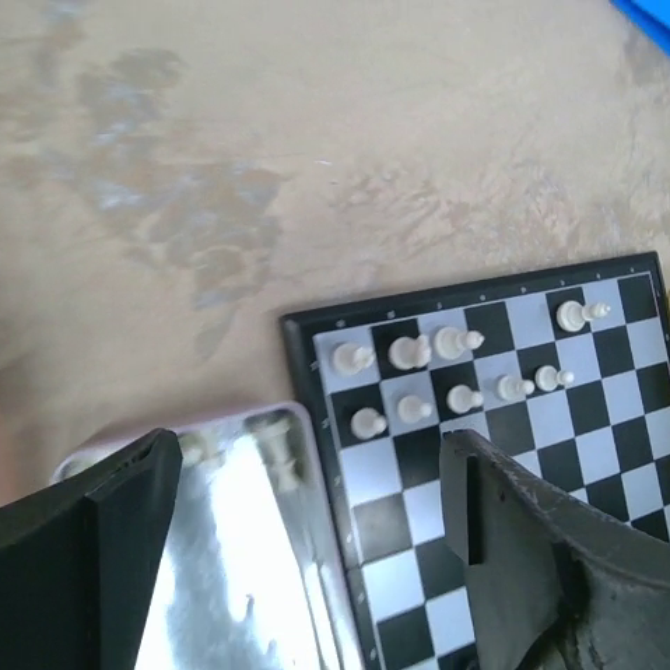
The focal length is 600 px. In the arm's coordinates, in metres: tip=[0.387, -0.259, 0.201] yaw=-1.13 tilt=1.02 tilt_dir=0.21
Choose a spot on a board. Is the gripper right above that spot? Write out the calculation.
Board: pixel (597, 434)
Spot straight below the gripper: (215, 437)
Offset right in the picture: about 0.249 m
Offset up in the picture: about 0.002 m
Picture right, in the arm's axes = (cos(yaw), sin(yaw)) = (cos(-1.13), sin(-1.13)) = (0.427, -0.904)
Picture up, in the arm's axes = (-sin(yaw), cos(yaw)) = (0.904, 0.427)
Move = offset right * picture right + offset up * picture up = 0.249 * (0.427, -0.904) + 0.002 * (0.904, 0.427) = (0.108, -0.224) m
New position = tip + move = (0.387, -0.259) + (0.108, -0.224) = (0.495, -0.483) m
Length of the move = sqrt(0.108^2 + (-0.224)^2) = 0.249 m
Lined up (within 0.02 m)? 0.249 >= 0.02, so no
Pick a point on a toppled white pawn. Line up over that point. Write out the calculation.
Toppled white pawn: pixel (456, 341)
Spot straight below the gripper: (215, 437)
Offset right in the picture: about 0.132 m
Offset up in the picture: about 0.054 m
Picture right, in the arm's axes = (cos(yaw), sin(yaw)) = (cos(-1.13), sin(-1.13)) = (0.427, -0.904)
Picture up, in the arm's axes = (-sin(yaw), cos(yaw)) = (0.904, 0.427)
Move = offset right * picture right + offset up * picture up = 0.132 * (0.427, -0.904) + 0.054 * (0.904, 0.427) = (0.105, -0.096) m
New position = tip + move = (0.387, -0.259) + (0.105, -0.096) = (0.492, -0.355) m
Length of the move = sqrt(0.105^2 + (-0.096)^2) = 0.142 m
Lined up to begin with (within 0.02 m)? 0.142 >= 0.02, so no
